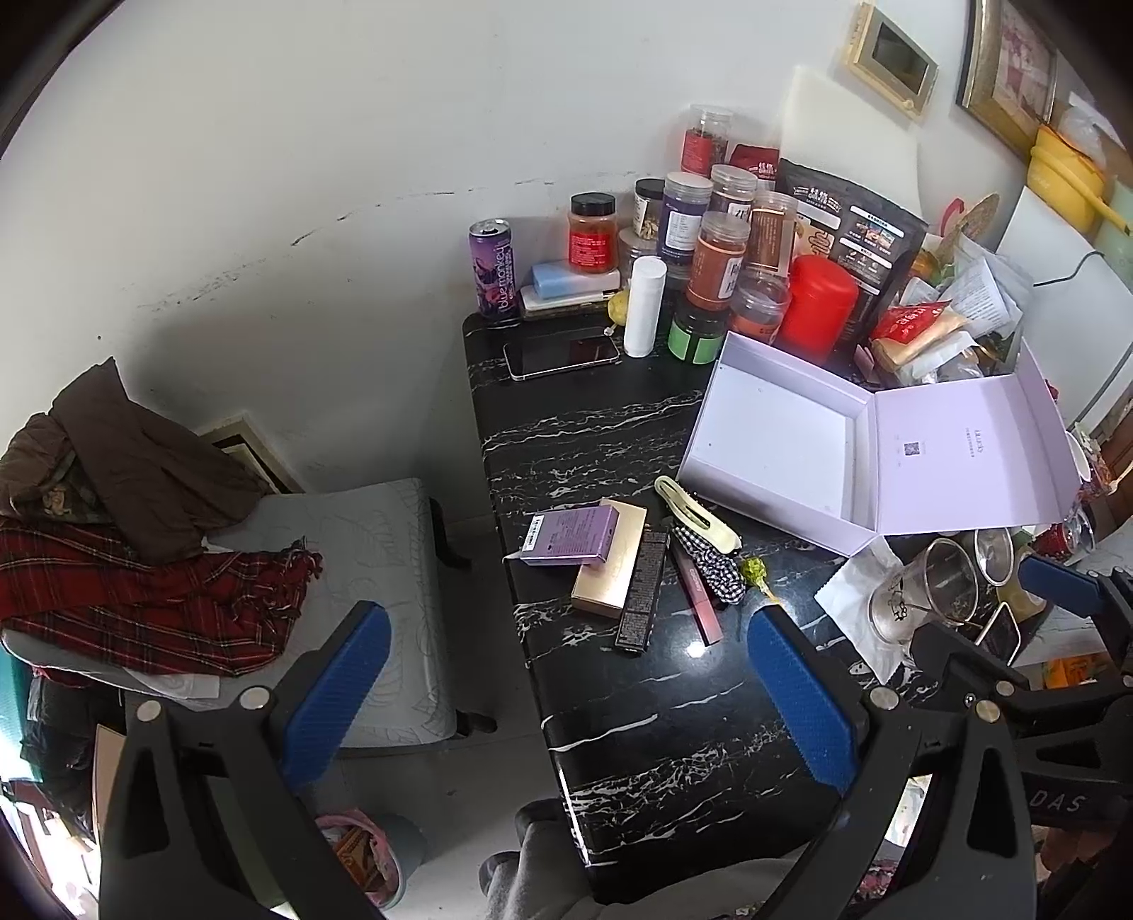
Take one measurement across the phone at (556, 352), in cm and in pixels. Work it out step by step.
Actual size: about 14.5 cm
Edges: (506, 362), (613, 341)
Size in pixels = sqrt((613 - 506)^2 + (362 - 341)^2) = 109 px
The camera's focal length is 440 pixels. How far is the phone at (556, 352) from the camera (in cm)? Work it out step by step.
Depth = focal length * actual size / size in pixels = 440 * 14.5 / 109 = 58.5 cm
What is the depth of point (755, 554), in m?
0.41
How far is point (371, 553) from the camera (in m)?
0.70
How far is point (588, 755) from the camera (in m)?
0.31
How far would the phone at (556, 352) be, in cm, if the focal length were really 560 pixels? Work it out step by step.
Depth = focal length * actual size / size in pixels = 560 * 14.5 / 109 = 74.5 cm
